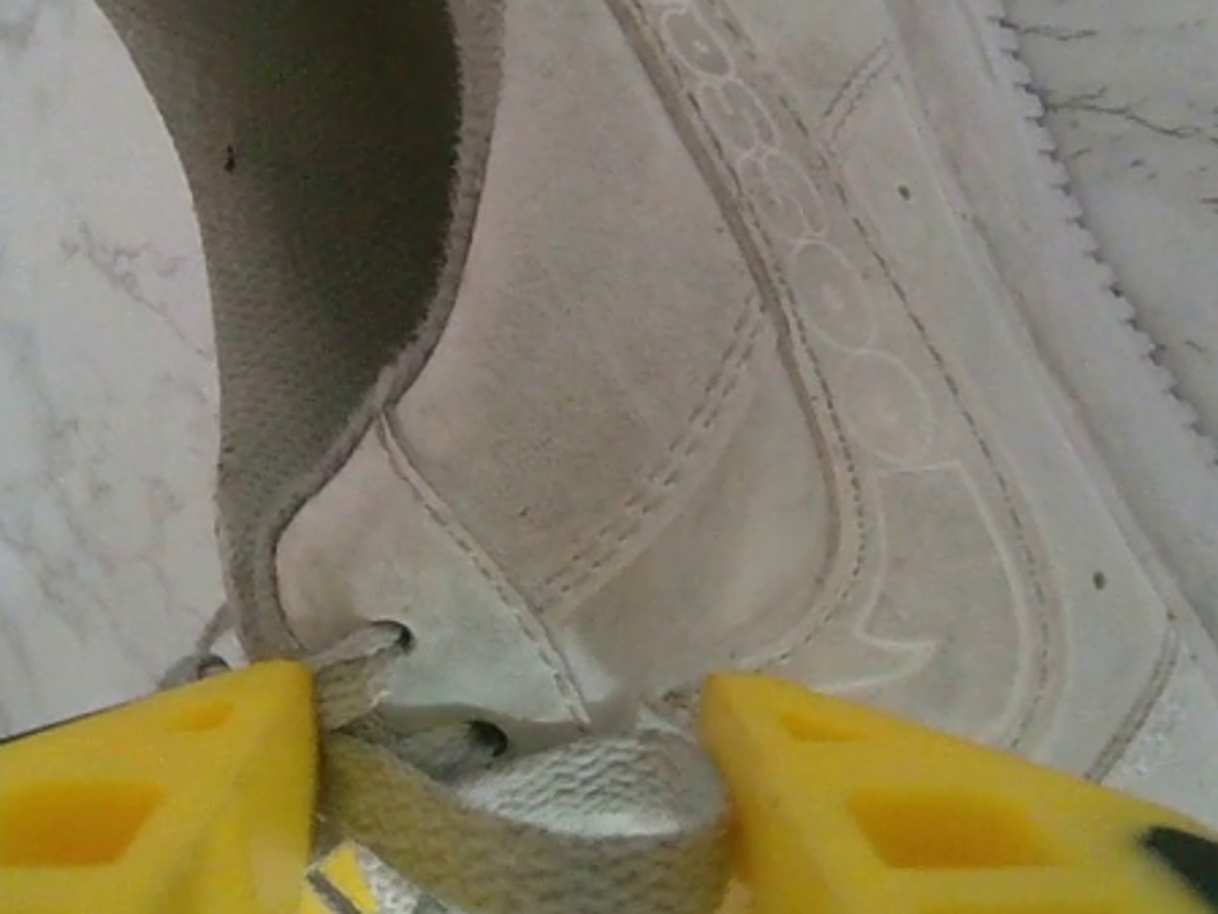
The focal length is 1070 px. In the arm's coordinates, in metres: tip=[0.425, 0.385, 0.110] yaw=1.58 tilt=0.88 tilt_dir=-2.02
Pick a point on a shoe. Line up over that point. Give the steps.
Shoe: at (863, 492)
Where the gripper would land: (519, 718)
Error right in the picture ≈ 0.016 m
Error up in the picture ≈ 0.018 m
Picture right, in the arm's axes = (cos(yaw), sin(yaw)) = (cos(1.58), sin(1.58)) = (-0.009, 1.000)
Picture up, in the arm's axes = (-sin(yaw), cos(yaw)) = (-1.000, -0.009)
Move = error right × picture right + error up × picture up = 0.016 × (-0.009, 1.000) + 0.018 × (-1.000, -0.009) = (-0.018, 0.016) m
Goal = tip + move = (0.425, 0.385) + (-0.018, 0.016) = (0.407, 0.401) m
Distance to move = √((-0.018)² + 0.016²) = 0.024 m
Already lined up (within 0.02 m)? 0.024 ≥ 0.02, so no
